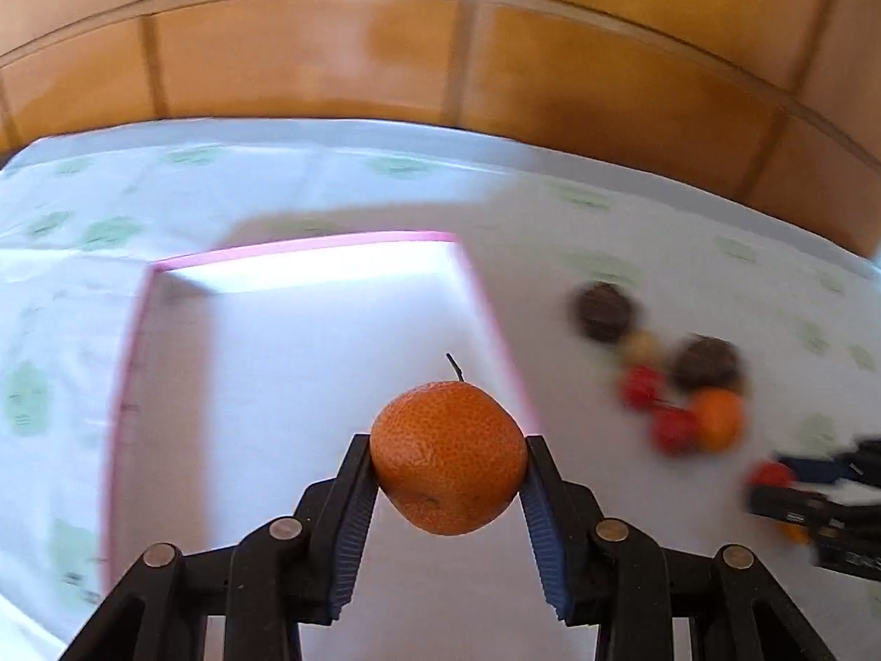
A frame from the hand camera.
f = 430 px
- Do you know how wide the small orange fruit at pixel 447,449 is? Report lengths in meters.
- Measured across, the small orange fruit at pixel 447,449 comes to 0.035m.
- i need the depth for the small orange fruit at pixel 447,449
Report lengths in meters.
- Relative to the camera, the small orange fruit at pixel 447,449 sits at a depth of 0.094m.
